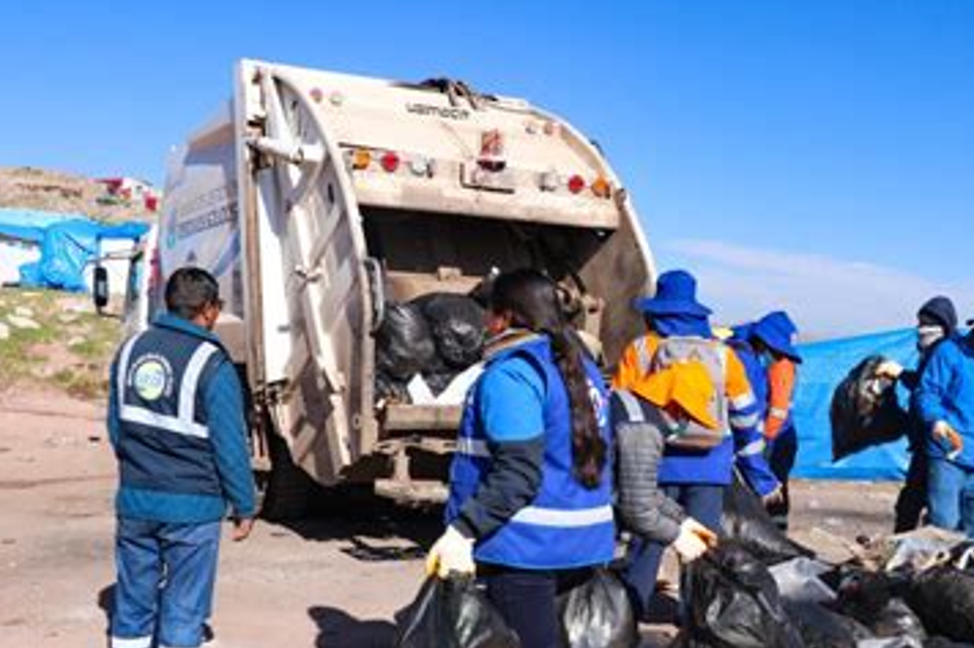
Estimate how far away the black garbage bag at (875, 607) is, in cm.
478.9
